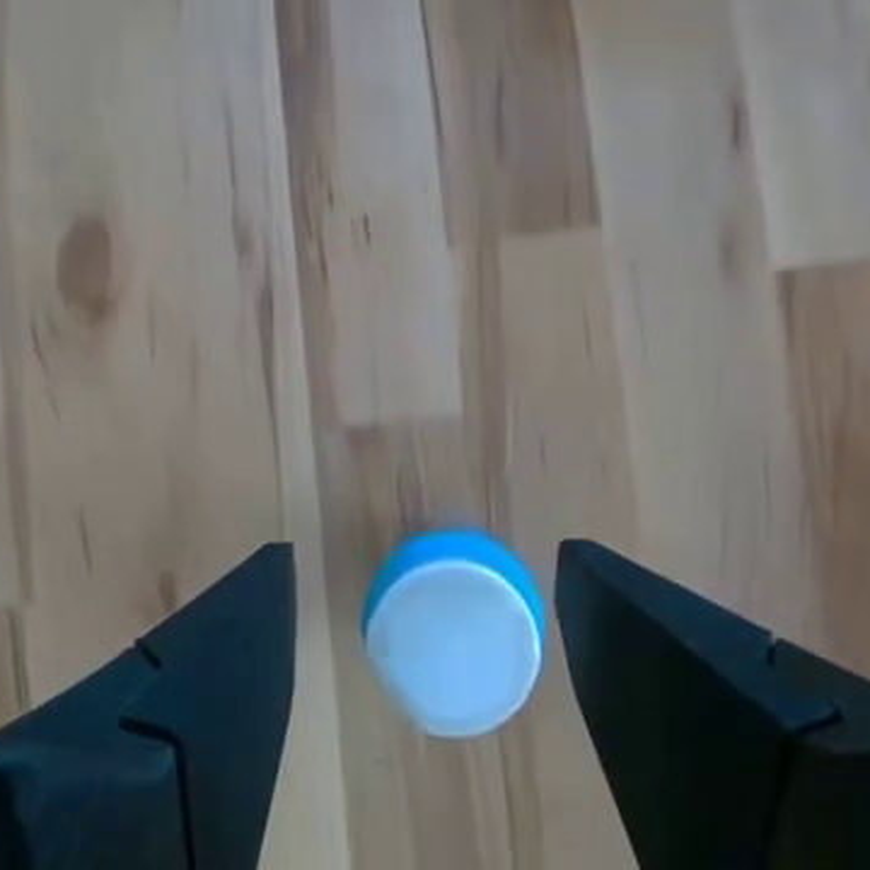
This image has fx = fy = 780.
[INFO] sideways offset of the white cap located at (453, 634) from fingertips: Right 0.1 in.
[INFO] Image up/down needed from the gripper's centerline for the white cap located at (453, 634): Down.
